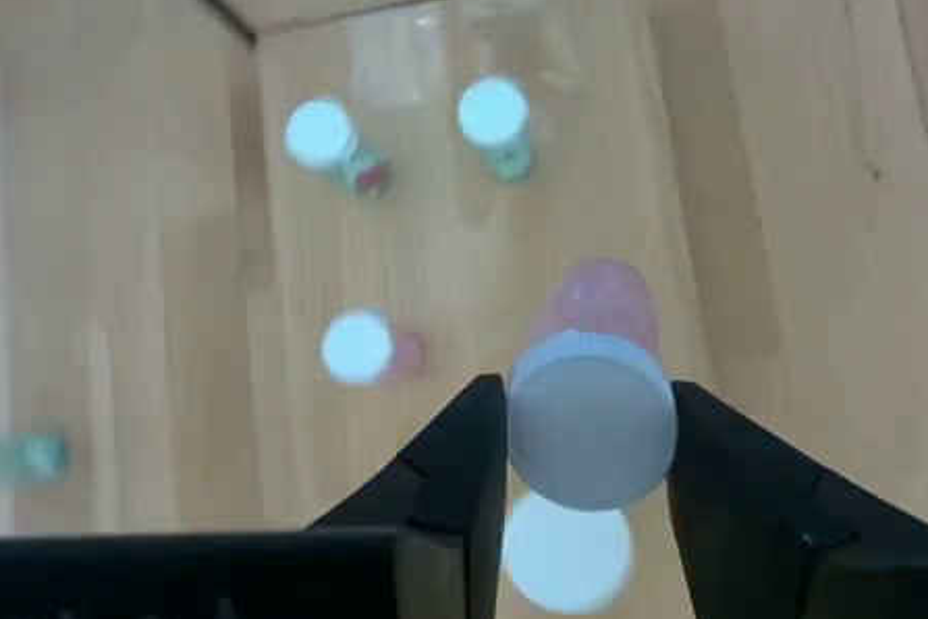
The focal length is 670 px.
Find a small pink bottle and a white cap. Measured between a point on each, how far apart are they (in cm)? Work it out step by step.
Small pink bottle: pixel (374, 352), depth ≈ 25.3 cm
White cap: pixel (318, 127), depth ≈ 26.5 cm
Offset across the image ≈ 9.1 cm
Depth offset = 26.5 − 25.3 = 1.2 cm
Distance = √(offset across the image² + depth offset²) = √(9.1² + 1.2²) = 9.2 cm
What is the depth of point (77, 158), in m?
0.387
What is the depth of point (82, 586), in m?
0.036
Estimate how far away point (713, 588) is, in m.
0.080
